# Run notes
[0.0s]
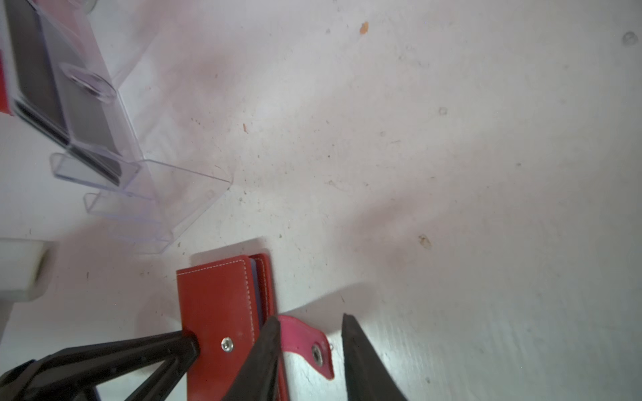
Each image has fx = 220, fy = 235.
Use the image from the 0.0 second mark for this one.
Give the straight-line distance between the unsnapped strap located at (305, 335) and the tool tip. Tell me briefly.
Around 58 millimeters, I'd say.
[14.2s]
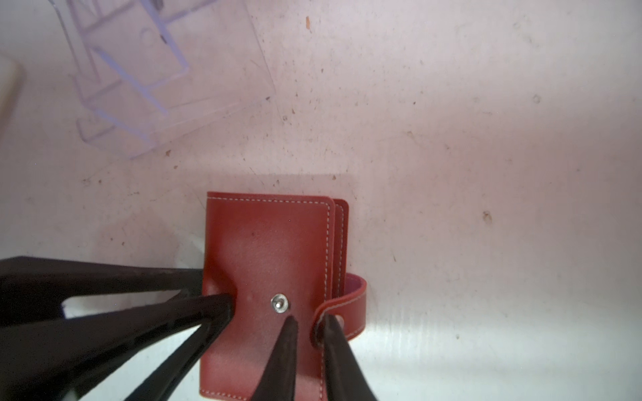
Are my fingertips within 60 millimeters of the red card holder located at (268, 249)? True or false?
true
